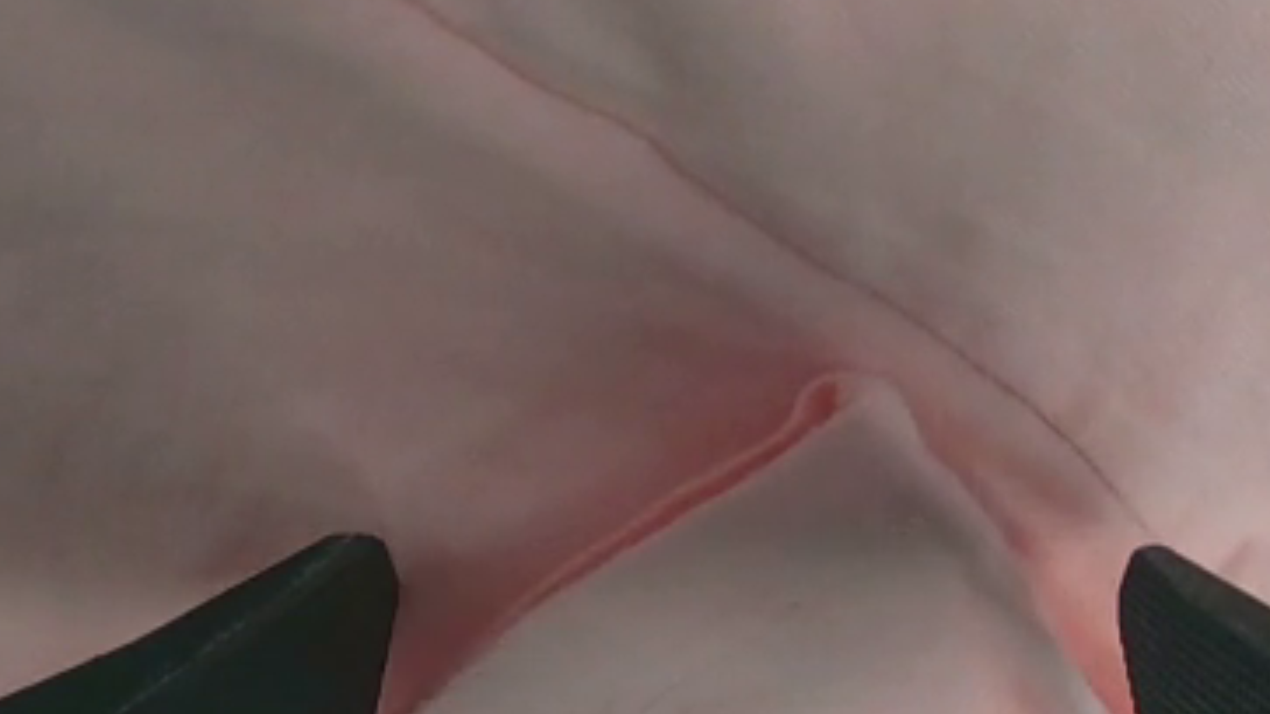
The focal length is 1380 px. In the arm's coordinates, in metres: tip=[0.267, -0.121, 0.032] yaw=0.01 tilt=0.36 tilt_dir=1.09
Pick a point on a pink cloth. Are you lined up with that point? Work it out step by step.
Pink cloth: pixel (624, 78)
Where the gripper would land: (731, 521)
Gap right in the picture ≈ -0.009 m
Gap up in the picture ≈ 0.052 m
Picture right, in the arm's axes = (cos(yaw), sin(yaw)) = (cos(0.01), sin(0.01)) = (1.000, 0.010)
Picture up, in the arm's axes = (-sin(yaw), cos(yaw)) = (-0.010, 1.000)
Move = gap right × picture right + gap up × picture up = -0.009 × (1.000, 0.010) + 0.052 × (-0.010, 1.000) = (-0.010, 0.052) m
New position = tip + move = (0.267, -0.121) + (-0.010, 0.052) = (0.257, -0.069) m
Distance to move = √((-0.010)² + 0.052²) = 0.053 m
Lined up (within 0.02 m)? 0.053 ≥ 0.02, so no
